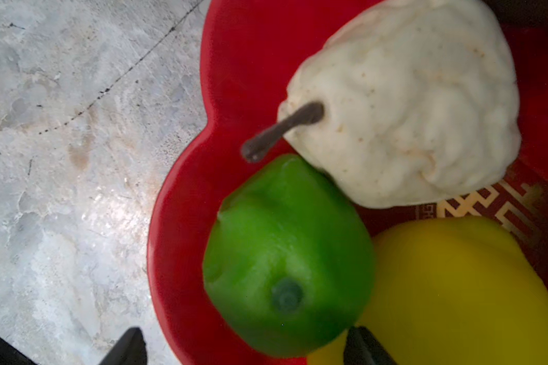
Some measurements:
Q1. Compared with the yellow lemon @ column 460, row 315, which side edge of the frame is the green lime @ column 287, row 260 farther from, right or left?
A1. right

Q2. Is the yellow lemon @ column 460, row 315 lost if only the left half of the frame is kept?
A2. yes

